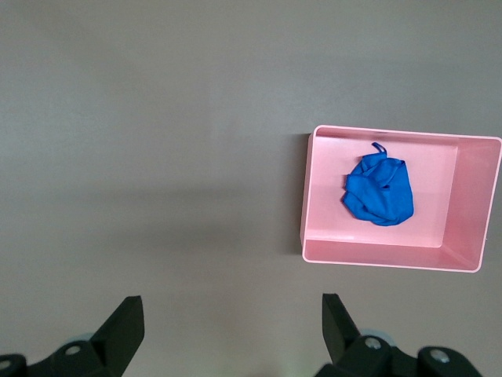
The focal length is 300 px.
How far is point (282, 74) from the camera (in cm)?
59.0
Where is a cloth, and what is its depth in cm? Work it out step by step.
Location: (379, 196)
Opposite edges: (353, 169), (412, 214)
Size in pixels = √((412 - 353)² + (214 - 169)²) = 74 px
Physical size ≈ 14.3 cm
Depth = focal length · physical size / size in pixels = 300 · 14.3 / 74 = 58.0 cm
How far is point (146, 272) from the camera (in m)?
0.660
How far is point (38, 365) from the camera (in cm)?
10.4
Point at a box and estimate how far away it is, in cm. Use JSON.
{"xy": [452, 168], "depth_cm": 61.2}
